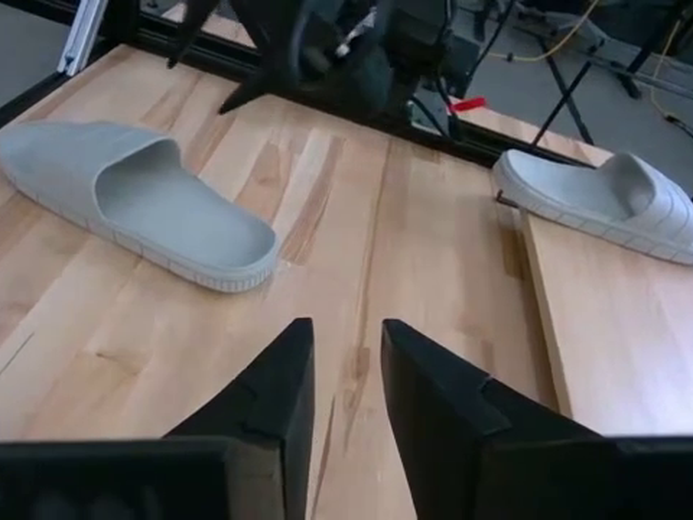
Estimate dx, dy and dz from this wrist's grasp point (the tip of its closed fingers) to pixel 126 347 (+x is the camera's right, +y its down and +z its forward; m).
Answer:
(-0.156, 0.043, 0.206)

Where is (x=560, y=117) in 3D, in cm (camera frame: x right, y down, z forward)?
(145.7, -97.2, 328.8)

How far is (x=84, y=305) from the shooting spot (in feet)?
1.072

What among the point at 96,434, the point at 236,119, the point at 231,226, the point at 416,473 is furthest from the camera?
the point at 236,119

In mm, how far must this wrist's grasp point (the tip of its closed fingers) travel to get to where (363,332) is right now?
283

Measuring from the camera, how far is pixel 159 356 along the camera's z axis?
320mm

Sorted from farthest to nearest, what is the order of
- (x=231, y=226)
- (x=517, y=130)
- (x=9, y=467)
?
(x=517, y=130)
(x=231, y=226)
(x=9, y=467)

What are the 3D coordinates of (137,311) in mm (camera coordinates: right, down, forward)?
(-155, 38, 338)

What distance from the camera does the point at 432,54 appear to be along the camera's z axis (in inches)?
21.55

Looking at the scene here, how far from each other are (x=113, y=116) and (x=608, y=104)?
4.116 metres

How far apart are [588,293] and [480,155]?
267mm

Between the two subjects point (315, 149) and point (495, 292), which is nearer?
point (495, 292)

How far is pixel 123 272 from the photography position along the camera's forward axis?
357mm

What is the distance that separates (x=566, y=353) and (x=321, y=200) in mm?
266

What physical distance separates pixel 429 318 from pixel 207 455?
400mm

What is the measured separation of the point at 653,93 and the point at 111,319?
16.862 ft

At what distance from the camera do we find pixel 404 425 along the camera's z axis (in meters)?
0.088

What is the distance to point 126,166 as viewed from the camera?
371 mm

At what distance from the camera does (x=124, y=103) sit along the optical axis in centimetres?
50.8

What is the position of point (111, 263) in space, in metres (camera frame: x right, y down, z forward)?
(-0.186, 0.003, 0.358)

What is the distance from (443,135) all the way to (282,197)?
0.875 ft

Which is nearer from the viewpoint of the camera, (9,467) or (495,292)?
(9,467)

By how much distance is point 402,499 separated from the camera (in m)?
0.306

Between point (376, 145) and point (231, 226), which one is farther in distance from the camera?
point (376, 145)

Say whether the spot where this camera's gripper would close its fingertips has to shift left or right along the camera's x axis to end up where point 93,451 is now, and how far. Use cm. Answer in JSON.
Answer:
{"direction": "left", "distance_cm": 2.2}

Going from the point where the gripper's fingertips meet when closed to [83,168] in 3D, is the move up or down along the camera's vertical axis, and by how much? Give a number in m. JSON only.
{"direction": "up", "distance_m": 0.087}

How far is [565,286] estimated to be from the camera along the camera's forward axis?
0.437 m
